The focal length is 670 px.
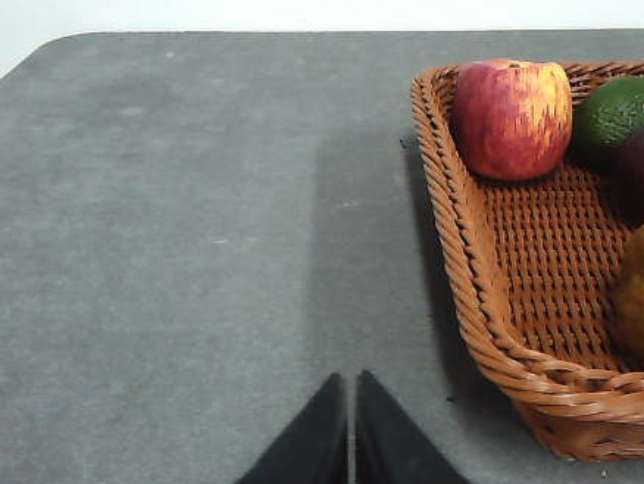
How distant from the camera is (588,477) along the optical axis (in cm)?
24.2

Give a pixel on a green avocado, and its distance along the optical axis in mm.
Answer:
[638,112], 372 mm

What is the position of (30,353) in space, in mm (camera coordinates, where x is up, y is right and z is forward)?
(-49, -129, 304)

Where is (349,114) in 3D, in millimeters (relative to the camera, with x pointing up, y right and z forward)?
(101, 21, 523)

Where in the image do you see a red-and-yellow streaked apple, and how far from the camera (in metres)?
(512,118), 0.362 metres

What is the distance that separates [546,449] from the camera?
252mm

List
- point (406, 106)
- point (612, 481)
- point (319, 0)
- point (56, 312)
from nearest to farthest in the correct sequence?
point (612, 481) < point (56, 312) < point (406, 106) < point (319, 0)

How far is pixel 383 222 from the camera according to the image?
0.388m

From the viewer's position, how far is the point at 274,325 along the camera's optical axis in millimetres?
316

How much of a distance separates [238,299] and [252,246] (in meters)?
0.046

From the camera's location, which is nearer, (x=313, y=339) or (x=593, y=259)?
(x=313, y=339)

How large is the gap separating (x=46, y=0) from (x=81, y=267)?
1.436 ft

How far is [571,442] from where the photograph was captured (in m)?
0.230

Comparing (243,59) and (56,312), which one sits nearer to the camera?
(56,312)

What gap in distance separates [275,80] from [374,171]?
19.0 cm

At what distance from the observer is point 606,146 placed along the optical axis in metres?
0.383

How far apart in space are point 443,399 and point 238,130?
0.291 meters

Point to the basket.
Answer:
(518, 321)

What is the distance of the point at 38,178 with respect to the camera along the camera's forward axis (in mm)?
438

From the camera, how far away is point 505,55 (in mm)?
636
